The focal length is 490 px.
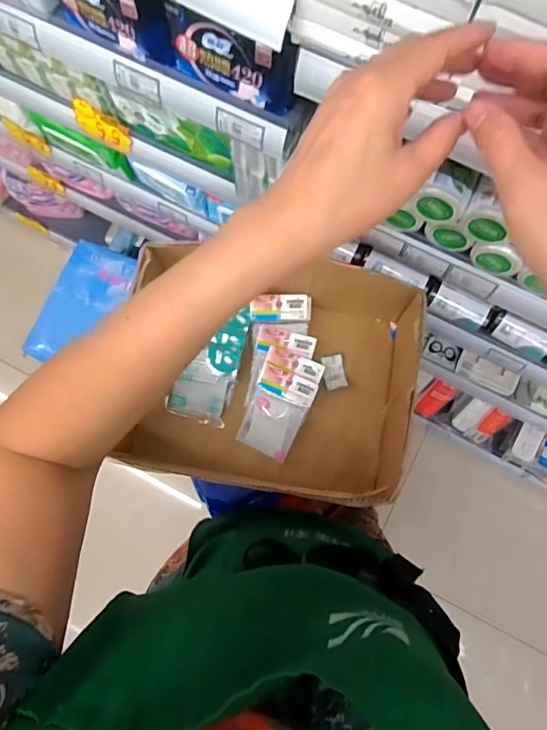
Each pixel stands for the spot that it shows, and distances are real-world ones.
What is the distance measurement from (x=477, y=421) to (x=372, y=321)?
67.7cm

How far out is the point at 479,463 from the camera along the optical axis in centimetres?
130.3

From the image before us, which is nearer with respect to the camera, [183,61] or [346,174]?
[346,174]

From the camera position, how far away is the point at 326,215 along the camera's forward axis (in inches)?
9.68

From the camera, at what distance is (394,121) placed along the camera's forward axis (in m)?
0.24

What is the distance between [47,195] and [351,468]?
1.11m

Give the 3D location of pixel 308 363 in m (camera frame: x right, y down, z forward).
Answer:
(0.051, -0.002, 0.718)

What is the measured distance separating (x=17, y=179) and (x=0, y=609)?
1.32 meters

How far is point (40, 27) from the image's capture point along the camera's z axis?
0.64 meters

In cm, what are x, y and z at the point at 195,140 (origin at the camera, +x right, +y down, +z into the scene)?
(-11.1, -32.1, 70.8)

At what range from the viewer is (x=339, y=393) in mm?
745

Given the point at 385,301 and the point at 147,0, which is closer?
the point at 147,0

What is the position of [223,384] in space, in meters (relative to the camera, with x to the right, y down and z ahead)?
(-0.072, 0.029, 0.717)

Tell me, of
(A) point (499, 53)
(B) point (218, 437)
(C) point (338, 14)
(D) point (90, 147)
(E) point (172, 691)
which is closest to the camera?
(E) point (172, 691)

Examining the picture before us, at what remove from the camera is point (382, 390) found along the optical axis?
73.9cm

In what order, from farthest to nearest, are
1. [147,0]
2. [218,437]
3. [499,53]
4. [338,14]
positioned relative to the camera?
1. [218,437]
2. [147,0]
3. [338,14]
4. [499,53]

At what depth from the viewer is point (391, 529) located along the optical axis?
4.744 feet

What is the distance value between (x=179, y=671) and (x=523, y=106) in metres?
0.35

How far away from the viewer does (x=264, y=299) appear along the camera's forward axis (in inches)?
28.59

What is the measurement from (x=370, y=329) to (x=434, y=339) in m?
0.36

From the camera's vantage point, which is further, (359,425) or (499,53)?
(359,425)

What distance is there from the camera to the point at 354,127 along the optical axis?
238 mm

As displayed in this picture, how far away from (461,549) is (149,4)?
1346 mm
